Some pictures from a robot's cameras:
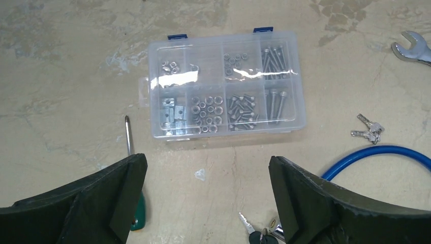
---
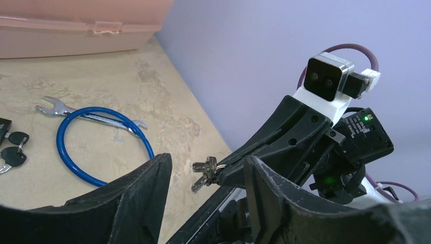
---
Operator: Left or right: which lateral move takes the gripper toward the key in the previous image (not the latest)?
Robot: right
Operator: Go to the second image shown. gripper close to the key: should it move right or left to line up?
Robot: left
